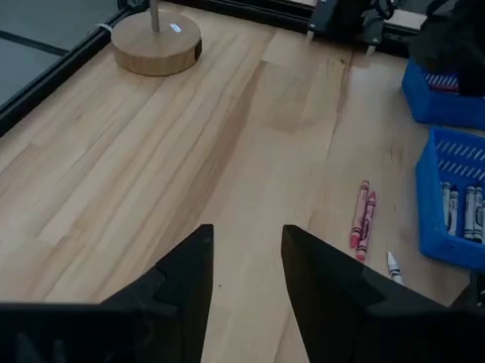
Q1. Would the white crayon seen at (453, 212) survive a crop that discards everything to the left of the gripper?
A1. Yes

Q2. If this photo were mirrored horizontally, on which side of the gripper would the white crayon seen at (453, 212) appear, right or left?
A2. Left

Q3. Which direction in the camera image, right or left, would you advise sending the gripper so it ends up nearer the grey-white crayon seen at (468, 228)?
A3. Right

